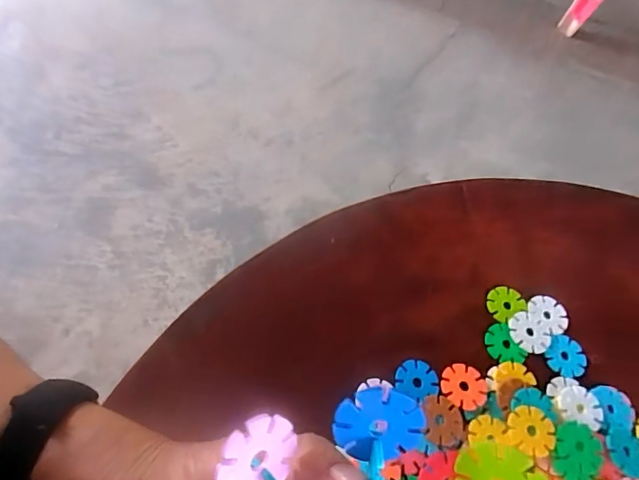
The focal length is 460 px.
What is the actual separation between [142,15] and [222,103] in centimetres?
36.8

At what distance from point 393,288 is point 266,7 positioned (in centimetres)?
111.4

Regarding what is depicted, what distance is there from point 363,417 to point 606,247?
35.4 centimetres

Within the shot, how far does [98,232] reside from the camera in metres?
0.913

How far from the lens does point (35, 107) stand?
100.9 centimetres

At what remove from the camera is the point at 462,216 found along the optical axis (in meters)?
0.416

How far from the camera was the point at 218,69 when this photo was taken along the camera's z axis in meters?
1.173

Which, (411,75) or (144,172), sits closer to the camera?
(144,172)

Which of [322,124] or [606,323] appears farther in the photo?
[322,124]

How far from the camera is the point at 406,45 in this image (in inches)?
51.01

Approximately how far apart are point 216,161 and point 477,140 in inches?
24.75

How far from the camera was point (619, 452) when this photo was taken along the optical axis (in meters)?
0.342

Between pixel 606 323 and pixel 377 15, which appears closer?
pixel 606 323

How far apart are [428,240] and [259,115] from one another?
82.5 centimetres

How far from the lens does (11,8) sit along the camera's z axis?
112.2 cm

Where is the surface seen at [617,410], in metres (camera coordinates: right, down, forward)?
(0.217, 0.124, 0.361)

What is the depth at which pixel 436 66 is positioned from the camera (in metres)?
1.286

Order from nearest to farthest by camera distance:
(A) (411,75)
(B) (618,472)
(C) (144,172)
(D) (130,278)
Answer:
(B) (618,472), (D) (130,278), (C) (144,172), (A) (411,75)

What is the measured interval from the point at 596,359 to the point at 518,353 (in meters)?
0.065

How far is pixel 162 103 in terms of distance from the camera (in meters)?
1.083

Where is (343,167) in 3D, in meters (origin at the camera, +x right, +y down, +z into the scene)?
(0.052, -0.170, 1.063)

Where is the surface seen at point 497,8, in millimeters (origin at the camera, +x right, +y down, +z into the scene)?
(548, -719, 1425)

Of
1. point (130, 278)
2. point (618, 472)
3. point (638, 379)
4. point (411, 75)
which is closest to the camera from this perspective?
point (618, 472)
